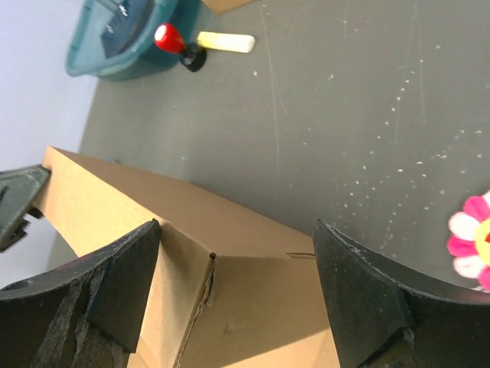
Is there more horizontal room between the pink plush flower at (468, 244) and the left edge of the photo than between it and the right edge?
yes
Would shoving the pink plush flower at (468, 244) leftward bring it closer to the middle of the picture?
yes
